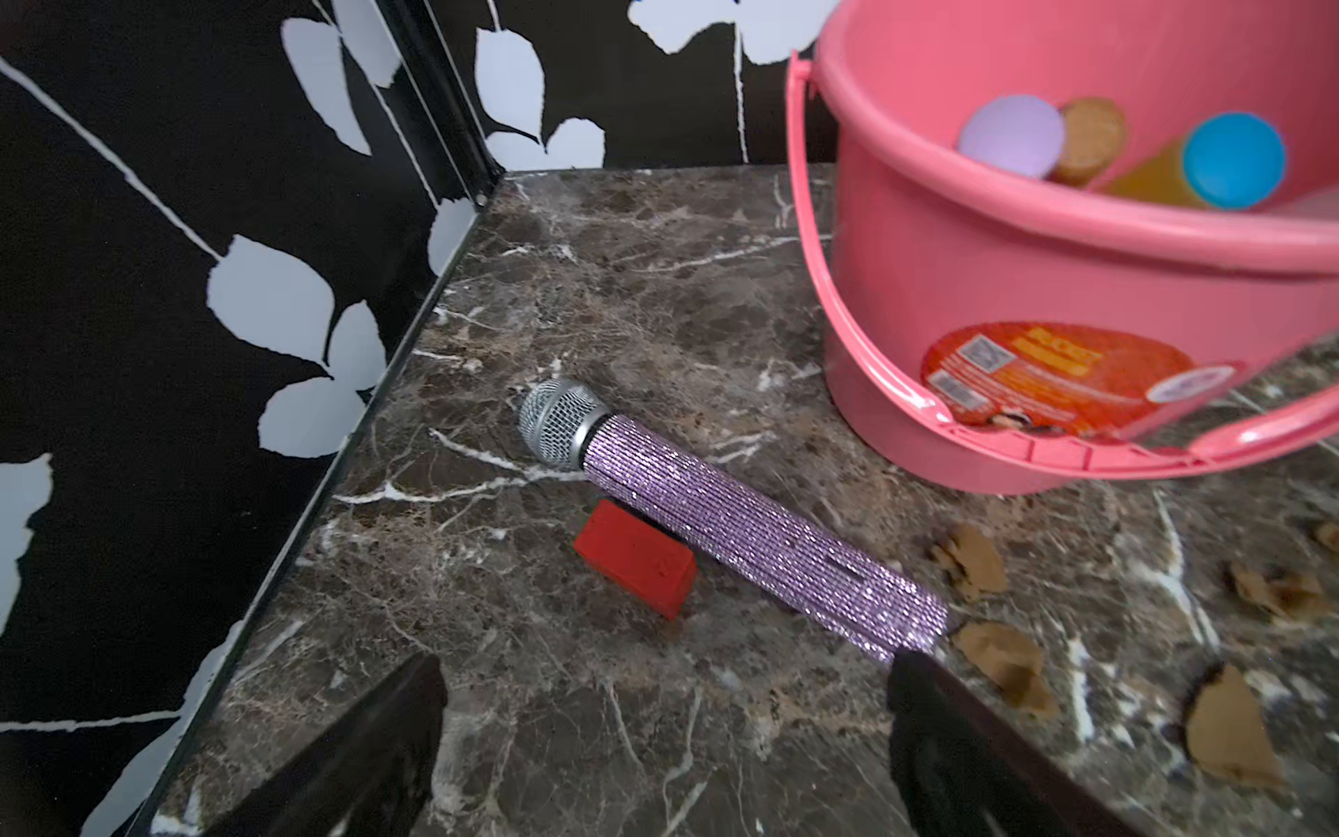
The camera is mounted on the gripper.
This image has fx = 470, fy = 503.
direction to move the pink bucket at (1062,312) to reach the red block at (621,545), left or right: left
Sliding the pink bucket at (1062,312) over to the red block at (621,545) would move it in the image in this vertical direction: down.
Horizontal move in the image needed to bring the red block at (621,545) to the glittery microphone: right.
